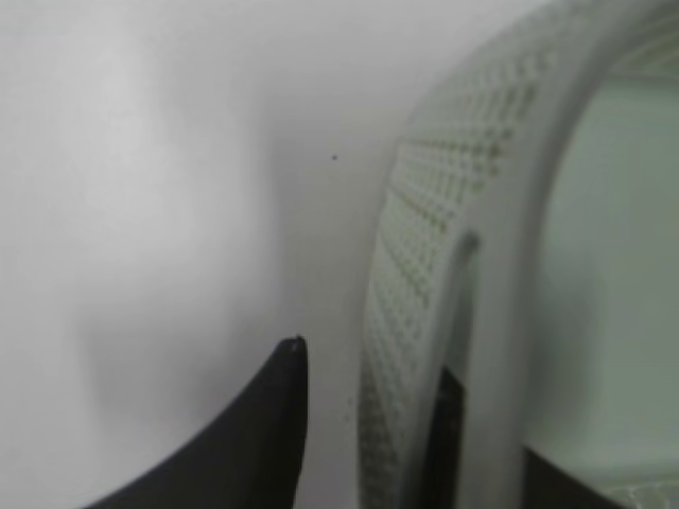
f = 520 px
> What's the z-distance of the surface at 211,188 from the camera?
0.148 metres
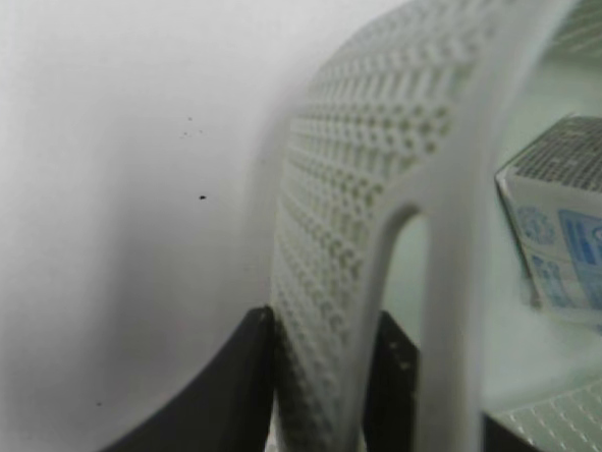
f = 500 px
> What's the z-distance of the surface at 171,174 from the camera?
0.176 metres
